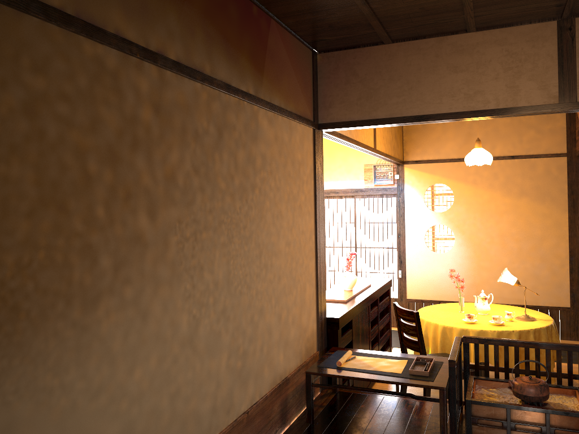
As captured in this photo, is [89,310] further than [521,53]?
No

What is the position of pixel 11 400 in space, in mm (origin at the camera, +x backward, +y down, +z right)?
(-1409, 556, -783)

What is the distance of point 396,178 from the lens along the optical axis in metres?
7.48

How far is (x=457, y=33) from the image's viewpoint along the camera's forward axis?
11.4 ft

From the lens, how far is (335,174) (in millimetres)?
7880

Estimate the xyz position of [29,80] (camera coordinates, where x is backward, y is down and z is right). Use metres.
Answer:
(-1.48, -0.36, -0.77)

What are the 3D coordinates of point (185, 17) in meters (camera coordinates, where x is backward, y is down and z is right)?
(-2.25, -0.83, -0.47)

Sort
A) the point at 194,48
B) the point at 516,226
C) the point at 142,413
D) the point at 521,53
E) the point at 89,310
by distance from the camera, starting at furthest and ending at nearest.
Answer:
the point at 516,226 → the point at 521,53 → the point at 194,48 → the point at 142,413 → the point at 89,310

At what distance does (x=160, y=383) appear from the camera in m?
2.03

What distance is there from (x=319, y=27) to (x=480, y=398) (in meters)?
2.54

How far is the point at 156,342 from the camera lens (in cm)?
202

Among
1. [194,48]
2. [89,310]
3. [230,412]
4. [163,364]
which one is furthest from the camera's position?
[230,412]

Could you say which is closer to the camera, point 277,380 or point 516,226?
point 277,380

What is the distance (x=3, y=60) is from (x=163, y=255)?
3.11 ft

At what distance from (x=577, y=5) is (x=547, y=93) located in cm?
54

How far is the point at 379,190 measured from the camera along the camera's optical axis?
7611 millimetres

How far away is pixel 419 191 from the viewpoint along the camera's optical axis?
7389mm

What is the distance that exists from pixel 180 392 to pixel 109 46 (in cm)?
143

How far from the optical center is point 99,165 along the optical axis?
174 centimetres

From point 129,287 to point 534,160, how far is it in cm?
637

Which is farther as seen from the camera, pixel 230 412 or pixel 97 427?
pixel 230 412

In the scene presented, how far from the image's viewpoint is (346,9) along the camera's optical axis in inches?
120

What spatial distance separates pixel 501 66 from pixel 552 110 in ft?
1.44
